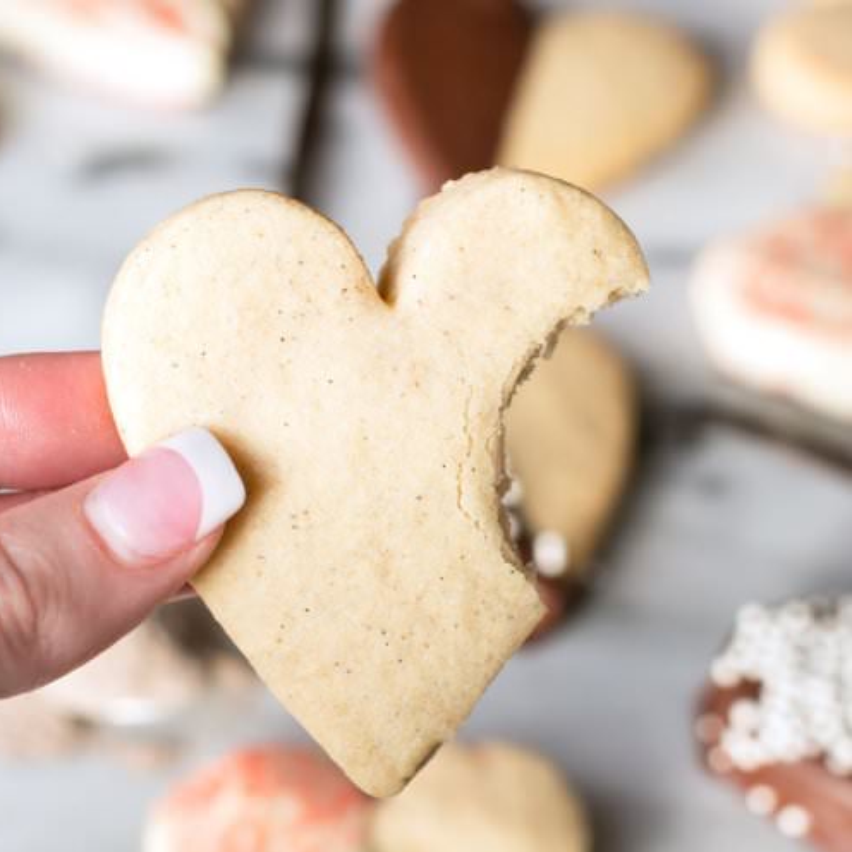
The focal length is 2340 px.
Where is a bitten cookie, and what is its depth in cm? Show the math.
Position in the image: (361, 433)
Edge pixels: (346, 237), (361, 784)
Span in the image = sqrt((361 - 346)^2 + (784 - 237)^2) = 547 px
Physical span ≈ 6.6 cm
Depth = focal length * physical span / span in the image = 2340 * 6.6 / 547 = 28.2 cm
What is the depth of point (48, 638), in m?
0.283
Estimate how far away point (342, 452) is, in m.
0.283
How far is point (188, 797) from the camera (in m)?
0.367
